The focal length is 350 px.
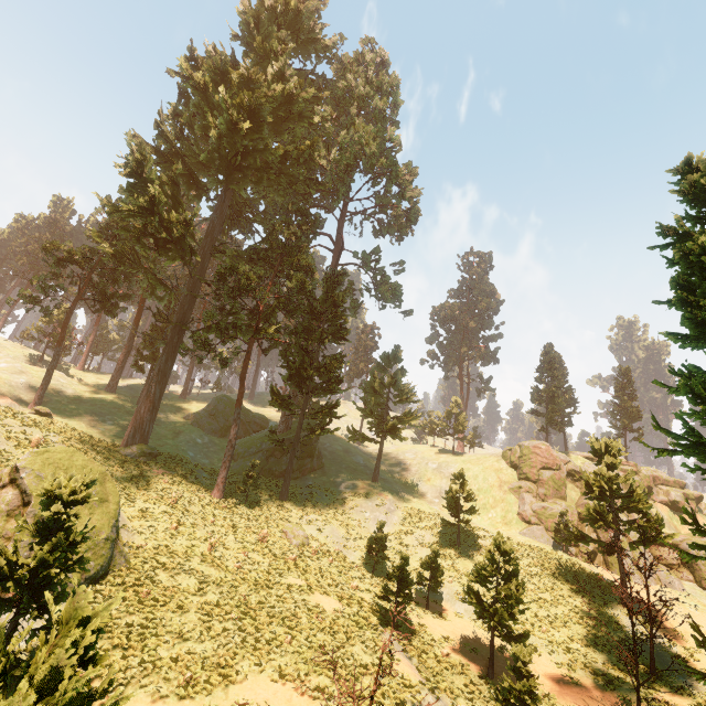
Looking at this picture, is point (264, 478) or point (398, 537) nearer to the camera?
point (398, 537)

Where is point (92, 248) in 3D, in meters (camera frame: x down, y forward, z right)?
(-11.23, 38.03, -28.11)

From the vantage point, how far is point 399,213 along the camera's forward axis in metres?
49.0

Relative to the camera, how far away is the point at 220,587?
16.8m

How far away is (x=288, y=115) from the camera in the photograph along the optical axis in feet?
130

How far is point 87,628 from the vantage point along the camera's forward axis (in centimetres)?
291

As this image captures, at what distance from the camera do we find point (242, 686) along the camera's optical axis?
12125 millimetres

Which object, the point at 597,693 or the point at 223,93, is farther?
the point at 223,93

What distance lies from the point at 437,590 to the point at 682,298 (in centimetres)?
2115

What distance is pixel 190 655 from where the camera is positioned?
41.7 feet

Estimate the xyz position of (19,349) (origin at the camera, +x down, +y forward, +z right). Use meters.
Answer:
(-0.57, 51.78, -48.95)

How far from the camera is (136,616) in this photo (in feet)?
44.8

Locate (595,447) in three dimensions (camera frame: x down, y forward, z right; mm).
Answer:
(7406, 27719, 19013)

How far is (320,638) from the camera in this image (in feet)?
50.3

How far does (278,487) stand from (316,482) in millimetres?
4486

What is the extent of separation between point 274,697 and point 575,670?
54.2 feet

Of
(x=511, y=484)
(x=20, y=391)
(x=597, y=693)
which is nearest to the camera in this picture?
(x=597, y=693)

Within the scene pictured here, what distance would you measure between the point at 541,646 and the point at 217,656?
18028 mm

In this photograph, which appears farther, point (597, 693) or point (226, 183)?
point (226, 183)

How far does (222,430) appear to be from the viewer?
1732 inches

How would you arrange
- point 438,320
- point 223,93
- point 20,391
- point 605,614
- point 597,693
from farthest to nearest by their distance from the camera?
point 438,320 → point 20,391 → point 223,93 → point 605,614 → point 597,693

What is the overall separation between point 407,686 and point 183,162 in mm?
45162

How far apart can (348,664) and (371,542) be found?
39.4 ft
